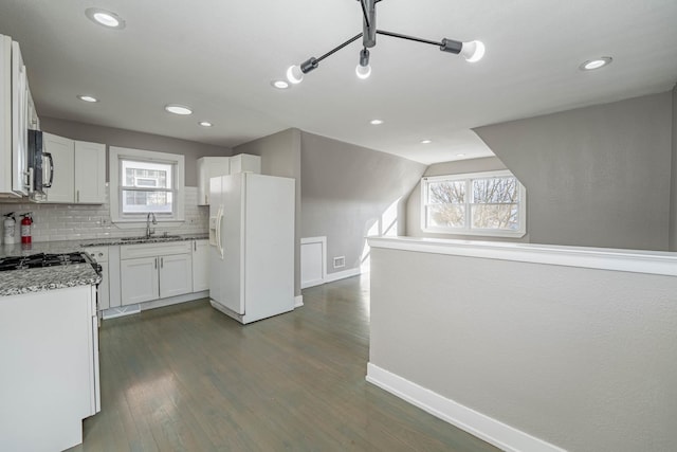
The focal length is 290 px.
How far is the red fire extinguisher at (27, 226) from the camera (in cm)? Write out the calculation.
Edge pixels: (26, 212), (26, 244)
Real span ≈ 36.2 cm
Span in the image = 244 - 212 = 32 px
Depth = focal length * real span / span in the image = 290 * 36.2 / 32 = 328.1 cm
